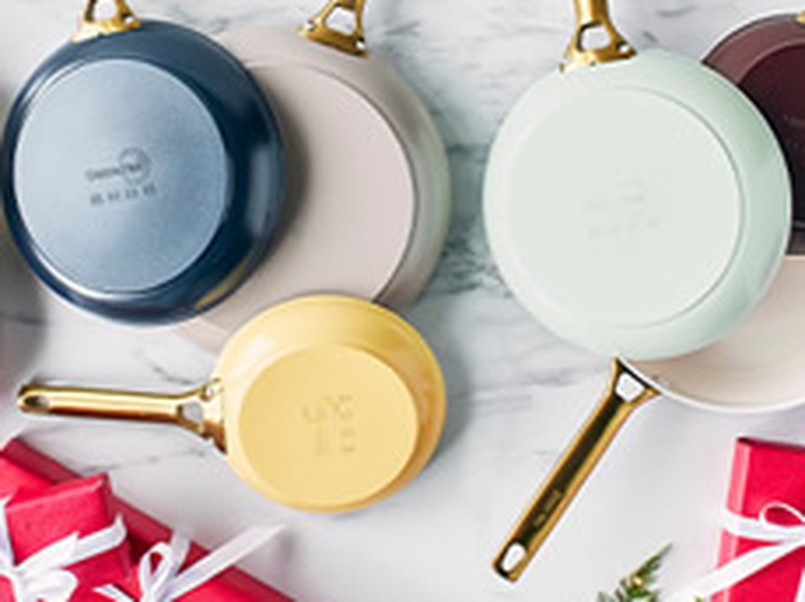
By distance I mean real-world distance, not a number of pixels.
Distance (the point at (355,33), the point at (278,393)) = 1 foot
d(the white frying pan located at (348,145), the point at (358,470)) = 1 foot
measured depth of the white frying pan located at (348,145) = 6 feet
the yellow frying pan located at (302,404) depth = 6 feet
